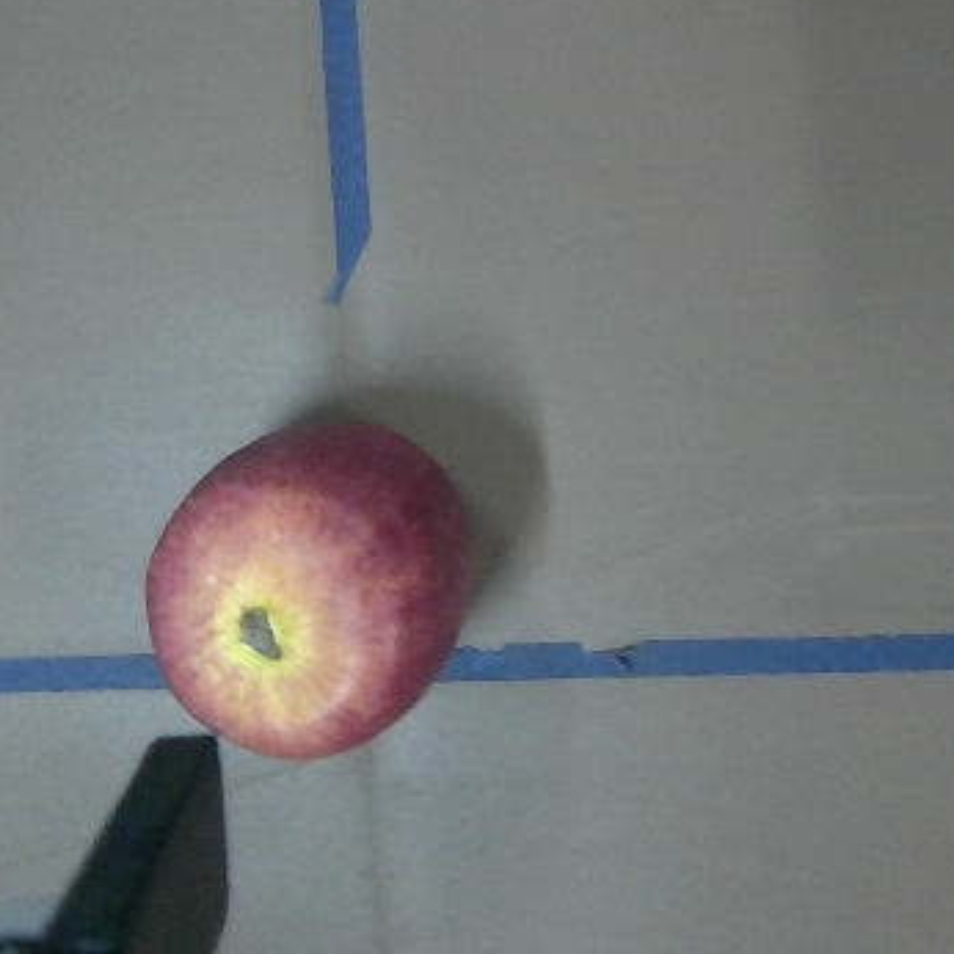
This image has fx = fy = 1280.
### Does the apple lie closer than 20 centimeters to the tips of the claw? Reply YES or NO.
YES

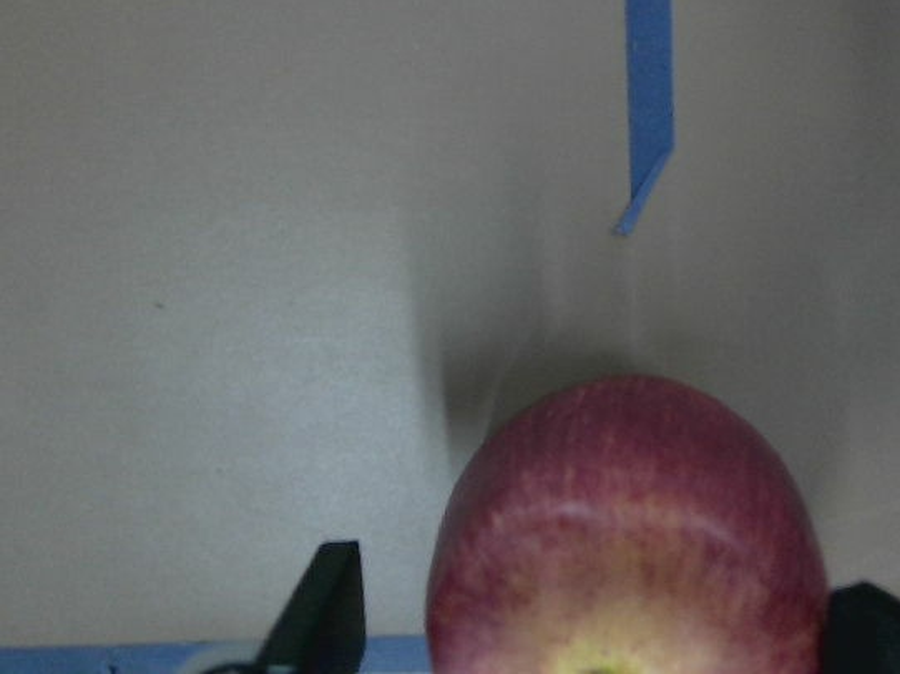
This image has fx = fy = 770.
### Does the apple lie closer than 8 centimeters to the tips of the claw? Reply YES or NO.
YES

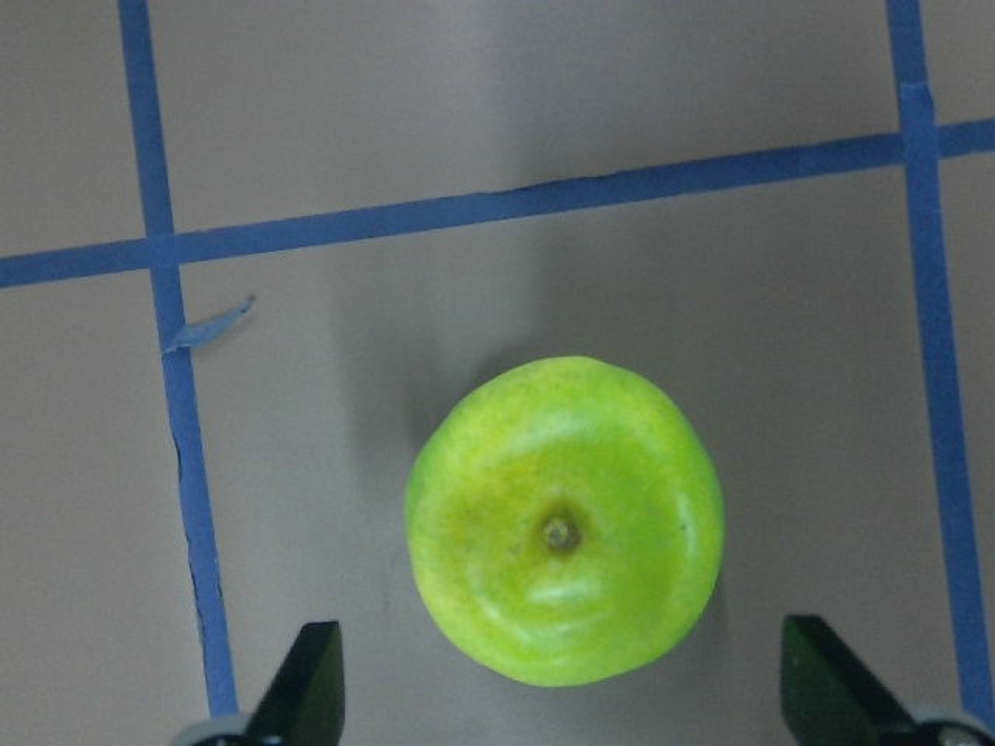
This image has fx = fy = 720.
### Does the apple lie closer than 1 centimeter to the tips of the claw? Reply YES or NO.
NO

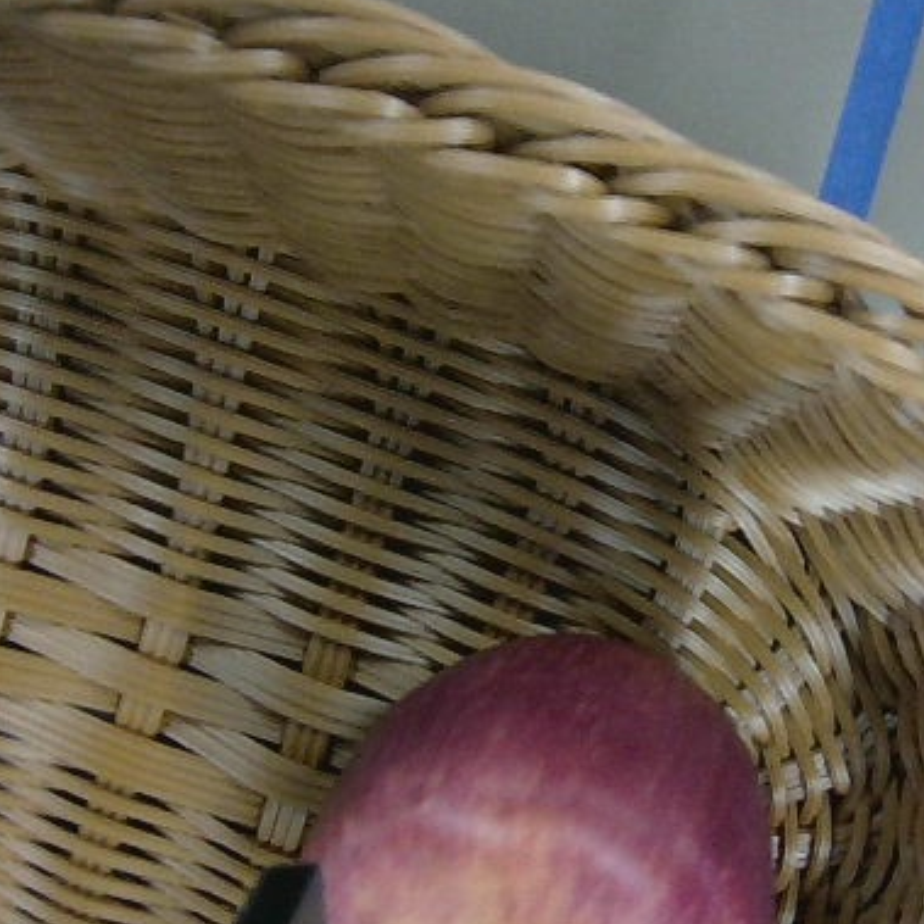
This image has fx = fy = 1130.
### Does the apple lie closer than 4 centimeters to the tips of the claw? Reply YES or NO.
YES

